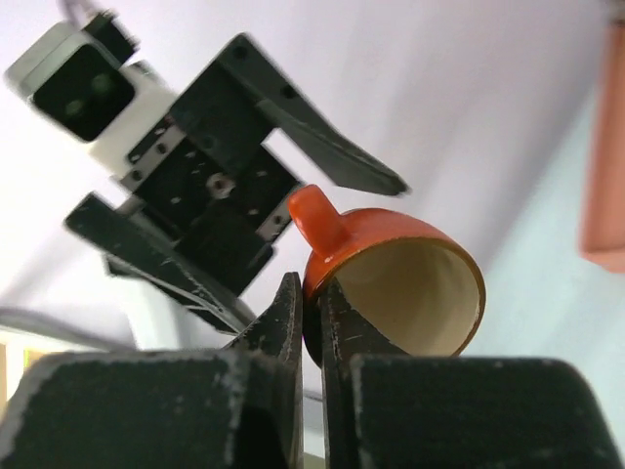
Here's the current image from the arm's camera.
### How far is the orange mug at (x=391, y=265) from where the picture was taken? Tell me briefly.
Around 6 in.

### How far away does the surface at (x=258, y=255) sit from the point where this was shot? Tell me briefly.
Depth: 9 in.

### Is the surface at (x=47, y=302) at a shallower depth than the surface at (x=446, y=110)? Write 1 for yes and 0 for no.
0

